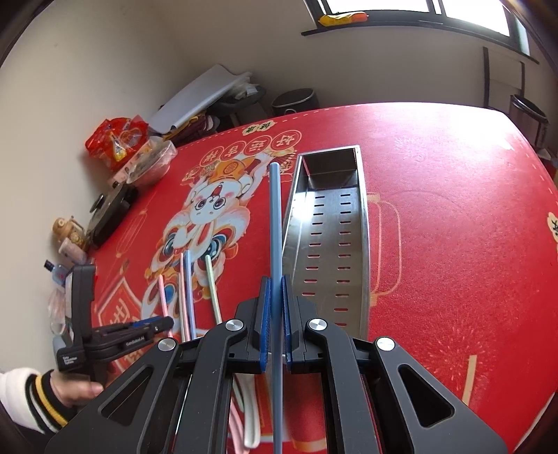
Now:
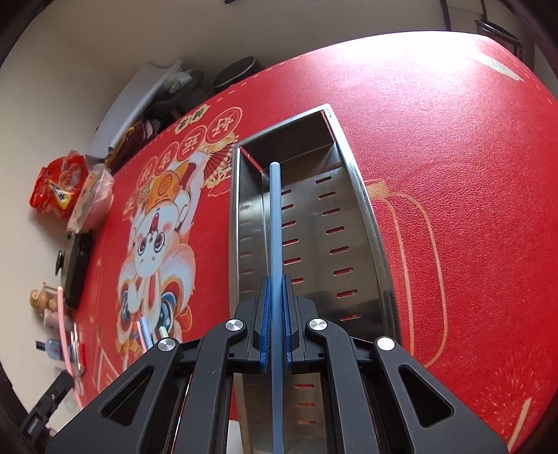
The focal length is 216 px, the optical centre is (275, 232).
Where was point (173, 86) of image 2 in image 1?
[239, 93]
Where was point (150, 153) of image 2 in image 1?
[216, 142]
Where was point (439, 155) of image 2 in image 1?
[416, 187]
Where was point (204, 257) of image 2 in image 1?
[258, 215]
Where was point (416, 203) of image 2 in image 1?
[394, 208]
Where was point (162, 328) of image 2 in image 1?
[207, 256]
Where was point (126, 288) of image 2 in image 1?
[175, 231]
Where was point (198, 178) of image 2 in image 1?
[261, 170]
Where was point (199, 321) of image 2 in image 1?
[244, 252]
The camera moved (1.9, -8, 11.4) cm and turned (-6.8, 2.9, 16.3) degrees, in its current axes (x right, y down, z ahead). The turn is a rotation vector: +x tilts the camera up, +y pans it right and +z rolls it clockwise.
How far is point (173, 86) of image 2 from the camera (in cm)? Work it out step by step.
Same point in image 1: (239, 93)
Lens distortion: too large to triangulate
Depth by eye ≈ 71.2 cm
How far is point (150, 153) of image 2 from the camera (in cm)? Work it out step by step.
Same point in image 1: (216, 142)
Lens distortion: too large to triangulate
Depth by eye ≈ 43.5 cm
